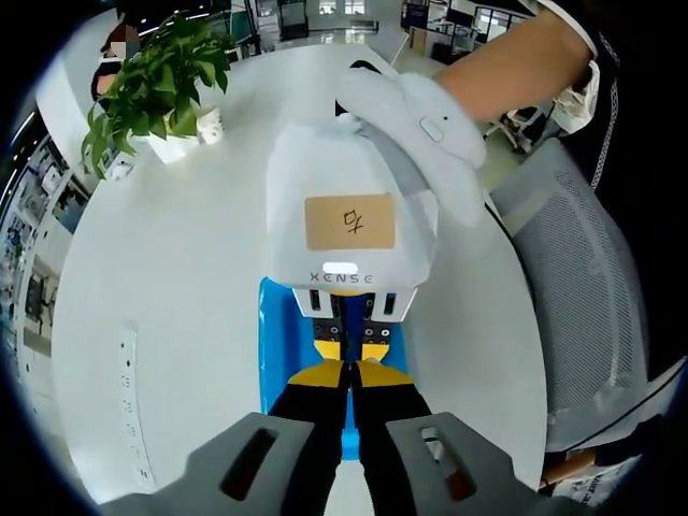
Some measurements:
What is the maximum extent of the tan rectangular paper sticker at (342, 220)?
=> Approximately 2.4 cm.
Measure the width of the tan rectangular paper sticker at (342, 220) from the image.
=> Approximately 1.5 cm.
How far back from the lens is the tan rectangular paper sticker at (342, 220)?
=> Approximately 6.1 cm.
